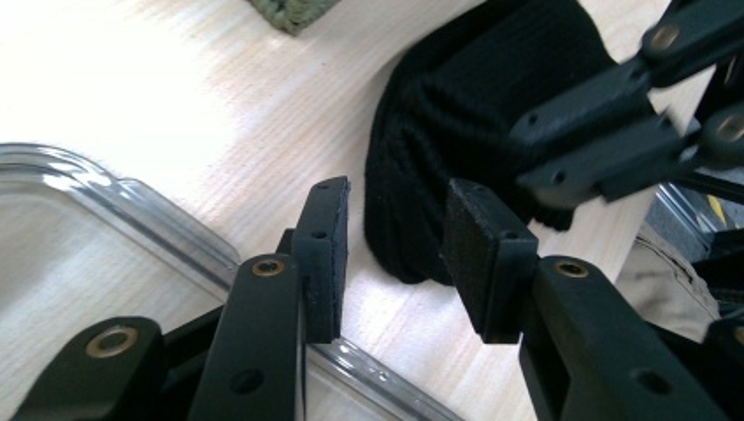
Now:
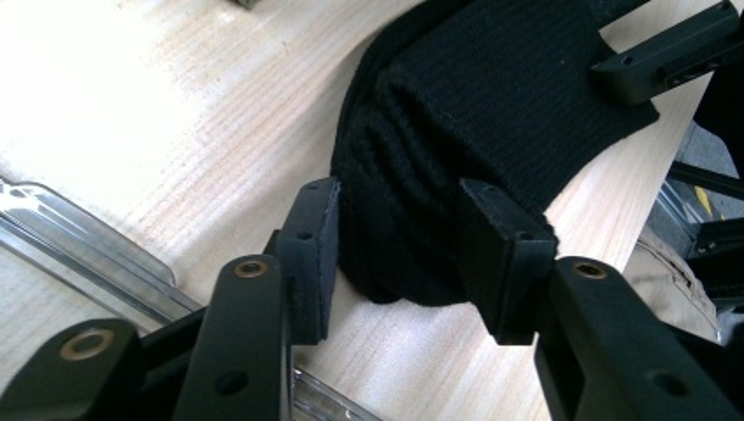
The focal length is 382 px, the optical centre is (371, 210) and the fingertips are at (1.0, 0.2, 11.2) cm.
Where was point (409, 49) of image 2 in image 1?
[431, 69]
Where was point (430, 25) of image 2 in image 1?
[448, 47]
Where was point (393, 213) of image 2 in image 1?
[423, 203]
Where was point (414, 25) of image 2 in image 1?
[433, 47]
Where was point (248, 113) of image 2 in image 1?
[295, 122]
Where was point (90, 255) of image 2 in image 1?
[174, 236]
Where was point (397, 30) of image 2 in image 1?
[420, 52]
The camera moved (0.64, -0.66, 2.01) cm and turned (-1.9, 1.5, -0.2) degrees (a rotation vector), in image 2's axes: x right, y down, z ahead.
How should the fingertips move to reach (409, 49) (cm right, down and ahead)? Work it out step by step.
In image 1: (431, 69)
Lens distortion: small
Without the rotation = (431, 69) rotated by (1.9, -1.5, 0.2) degrees = (422, 55)
Disparity in x = 422 - 409 = 13 px
Pixels from centre = 422 - 371 = 51 px
Depth = (focal length * move right - pixels from centre * move ahead) / disparity = (382 * 0.64 - 51 * 2.01) / 13 = (244.48 - 102.51) / 13 = 141.97 / 13 = 10.9 cm
Right of the camera = (x - centre x) * depth / focal length = (409 - 371) * 10.9 / 382 = 1.1 cm
Down from the camera = (y - centre y) * depth / focal length = (49 - 210) * 10.9 / 382 = -4.6 cm
Offset = (right, down, depth) - fingertips = (1.1, -4.6, 10.9) - (1.0, 0.2, 11.2) = (0.1, -4.8, -0.3) cm
Between the fingers? no
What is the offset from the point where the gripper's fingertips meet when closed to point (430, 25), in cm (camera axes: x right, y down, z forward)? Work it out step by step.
In image 1: (448, 47)
Lens distortion: small
Without the rotation = (448, 47) rotated by (1.9, -1.5, 0.2) degrees = (439, 33)
Disparity in x = 439 - 430 = 9 px, too small to triangulate
Depth: about 12.4 cm
Right of the camera = (x - centre x) * depth / focal length = (430 - 371) * 12.4 / 382 = 1.9 cm
Down from the camera = (y - centre y) * depth / focal length = (25 - 210) * 12.4 / 382 = -6.0 cm
Offset = (right, down, depth) - fingertips = (1.9, -6.0, 12.4) - (1.0, 0.2, 11.2) = (0.9, -6.2, 1.2) cm
Between the fingers? no
